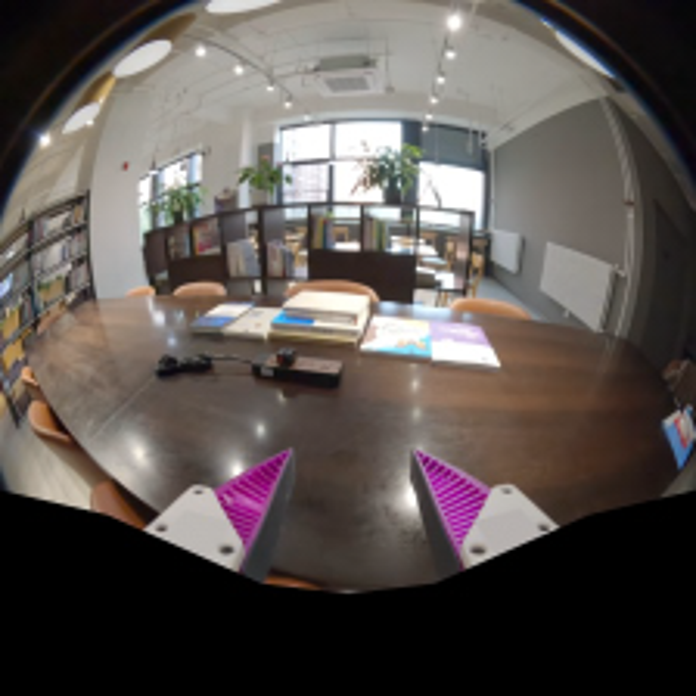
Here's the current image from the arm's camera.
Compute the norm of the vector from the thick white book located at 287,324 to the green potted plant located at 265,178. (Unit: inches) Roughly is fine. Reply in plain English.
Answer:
They're about 72 inches apart.
